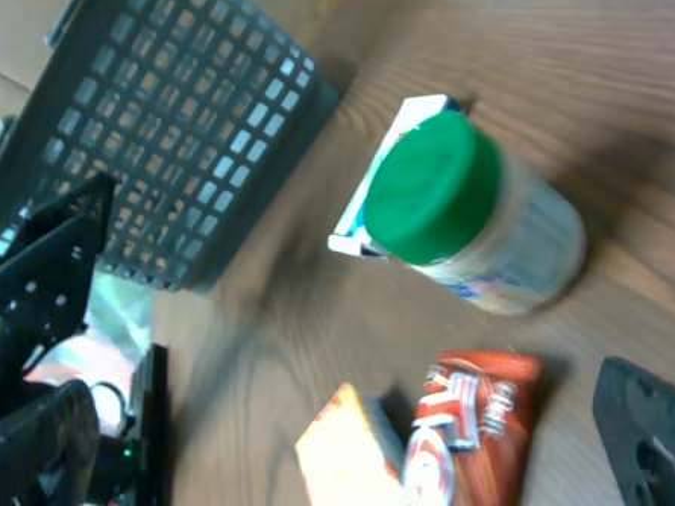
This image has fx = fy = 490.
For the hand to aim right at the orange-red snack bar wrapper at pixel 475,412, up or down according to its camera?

down

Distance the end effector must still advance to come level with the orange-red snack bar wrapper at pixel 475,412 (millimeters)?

85

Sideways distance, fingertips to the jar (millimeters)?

51 right

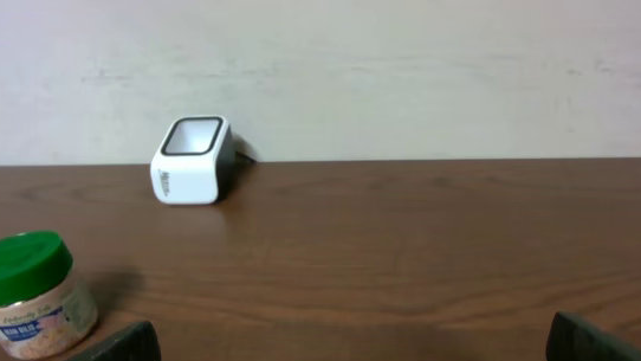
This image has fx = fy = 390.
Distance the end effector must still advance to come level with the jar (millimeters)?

151

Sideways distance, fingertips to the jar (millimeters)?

230 left

